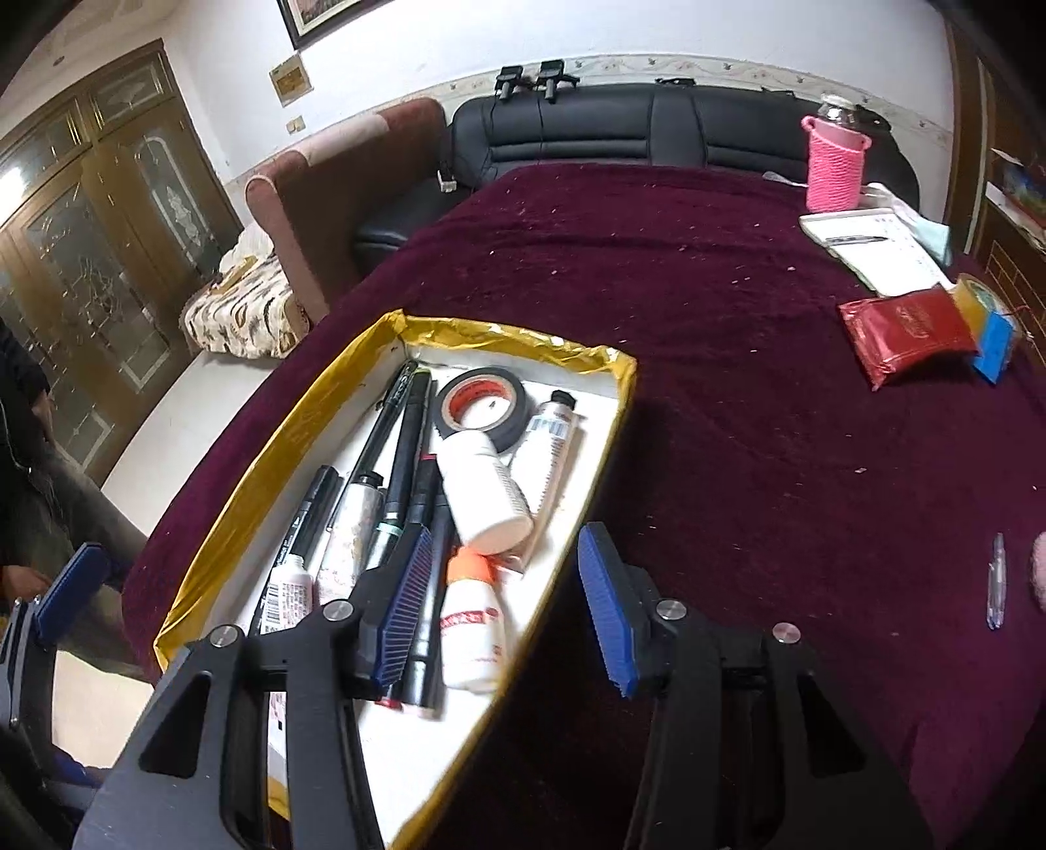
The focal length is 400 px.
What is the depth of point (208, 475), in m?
0.281
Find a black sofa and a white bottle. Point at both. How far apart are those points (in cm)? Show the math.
Black sofa: pixel (654, 131), depth ≈ 100.1 cm
White bottle: pixel (484, 491), depth ≈ 18.5 cm
Gap across the image ≈ 114.6 cm
Depth gap = 100.1 - 18.5 = 81.6 cm
Distance = √(gap across the image² + depth gap²) = √(114.6² + 81.6²) = 140.7 cm
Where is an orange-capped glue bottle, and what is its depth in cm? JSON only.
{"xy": [471, 622], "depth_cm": 15.6}
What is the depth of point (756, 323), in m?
0.265
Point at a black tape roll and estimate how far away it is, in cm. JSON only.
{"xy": [484, 406], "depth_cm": 25.9}
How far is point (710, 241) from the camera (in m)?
0.350
